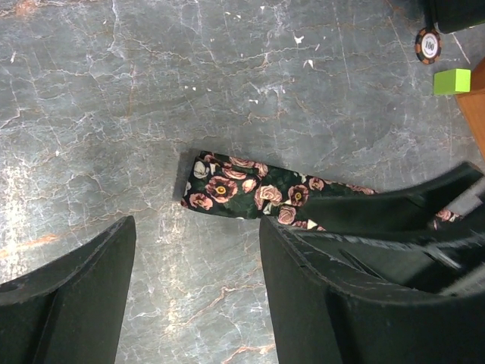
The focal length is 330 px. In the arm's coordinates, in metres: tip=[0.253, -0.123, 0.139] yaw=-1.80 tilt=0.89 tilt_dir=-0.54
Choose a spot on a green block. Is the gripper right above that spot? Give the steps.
Green block: at (452, 81)
Going straight down, the gripper lands at: (143, 198)
Error right in the image: about 0.342 m
Error up in the image: about 0.119 m
Image right, in the arm's axes = (cos(yaw), sin(yaw)) = (cos(-1.80), sin(-1.80)) = (-0.227, -0.974)
Image up, in the arm's axes = (-sin(yaw), cos(yaw)) = (0.974, -0.227)
Move = error right * image right + error up * image up = 0.342 * (-0.227, -0.974) + 0.119 * (0.974, -0.227) = (0.038, -0.360) m
New position = tip + move = (0.253, -0.123) + (0.038, -0.360) = (0.291, -0.483) m
Length of the move = sqrt(0.038^2 + (-0.360)^2) = 0.362 m
Lined up (within 0.02 m)? 0.362 >= 0.02, so no
